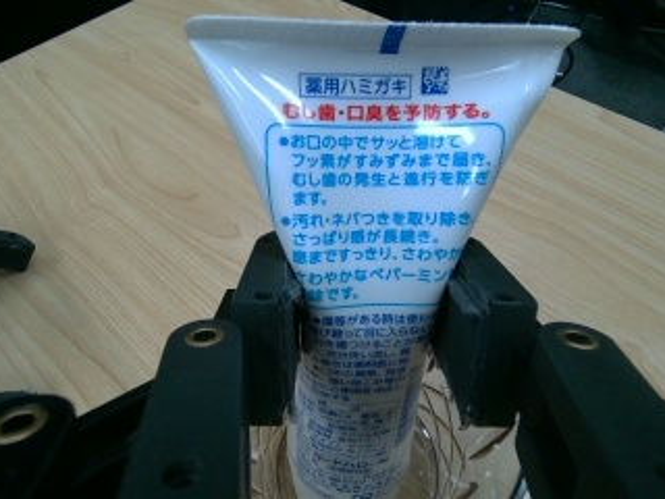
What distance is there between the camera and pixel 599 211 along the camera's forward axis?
257 millimetres

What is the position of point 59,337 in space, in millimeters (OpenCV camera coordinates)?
(-136, 44, 222)

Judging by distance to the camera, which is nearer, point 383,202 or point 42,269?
point 383,202

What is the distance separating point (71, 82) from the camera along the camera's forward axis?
347mm

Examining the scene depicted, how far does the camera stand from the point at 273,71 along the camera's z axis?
0.074m

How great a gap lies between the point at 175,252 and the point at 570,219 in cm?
22.2

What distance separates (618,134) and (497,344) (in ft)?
0.932

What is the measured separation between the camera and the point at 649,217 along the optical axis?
254 millimetres

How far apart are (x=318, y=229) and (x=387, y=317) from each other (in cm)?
2.1

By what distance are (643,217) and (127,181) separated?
1.003ft

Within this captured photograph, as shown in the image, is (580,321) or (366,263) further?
(580,321)

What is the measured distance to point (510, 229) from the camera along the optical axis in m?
0.252

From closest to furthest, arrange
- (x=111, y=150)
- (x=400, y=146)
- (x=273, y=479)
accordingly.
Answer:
(x=400, y=146) < (x=273, y=479) < (x=111, y=150)

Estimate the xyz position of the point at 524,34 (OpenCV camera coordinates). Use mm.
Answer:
(31, -35, 73)

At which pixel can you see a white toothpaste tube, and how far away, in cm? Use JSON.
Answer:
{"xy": [377, 188], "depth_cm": 8.0}

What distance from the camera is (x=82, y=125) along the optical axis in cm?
31.6

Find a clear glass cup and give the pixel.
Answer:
(439, 462)

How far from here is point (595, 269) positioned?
0.772 ft

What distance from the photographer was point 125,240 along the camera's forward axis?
0.838ft
